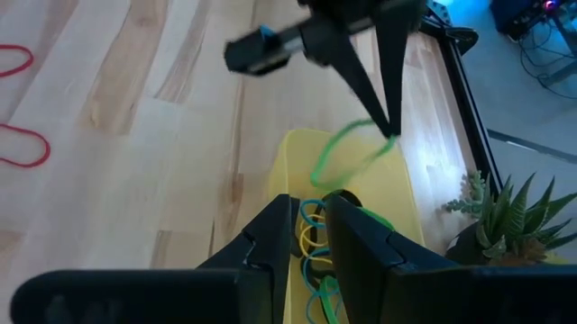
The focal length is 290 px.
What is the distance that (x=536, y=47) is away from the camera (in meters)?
2.800

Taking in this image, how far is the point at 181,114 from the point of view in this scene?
0.295 meters

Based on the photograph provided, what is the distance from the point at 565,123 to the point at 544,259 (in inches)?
119.37

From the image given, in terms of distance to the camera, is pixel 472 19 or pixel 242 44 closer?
pixel 242 44

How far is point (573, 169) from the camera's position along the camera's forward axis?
2137 millimetres

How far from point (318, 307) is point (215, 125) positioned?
0.650ft

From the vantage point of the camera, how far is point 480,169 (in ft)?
1.354

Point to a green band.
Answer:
[347,150]

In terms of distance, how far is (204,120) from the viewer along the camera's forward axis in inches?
11.86

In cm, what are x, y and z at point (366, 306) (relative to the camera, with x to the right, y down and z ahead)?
(2.0, 3.6, 7.2)

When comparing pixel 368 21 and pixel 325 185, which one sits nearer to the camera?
pixel 368 21

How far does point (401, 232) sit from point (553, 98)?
10.550 feet

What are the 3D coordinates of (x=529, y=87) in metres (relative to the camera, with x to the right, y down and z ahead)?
(2.065, -0.618, 2.471)

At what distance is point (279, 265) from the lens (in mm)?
62

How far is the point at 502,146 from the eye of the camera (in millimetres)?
1967

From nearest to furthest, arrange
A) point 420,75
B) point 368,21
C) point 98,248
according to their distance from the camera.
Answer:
1. point 368,21
2. point 98,248
3. point 420,75

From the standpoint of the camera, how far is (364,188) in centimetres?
31.7

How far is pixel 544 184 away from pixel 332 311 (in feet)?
7.847
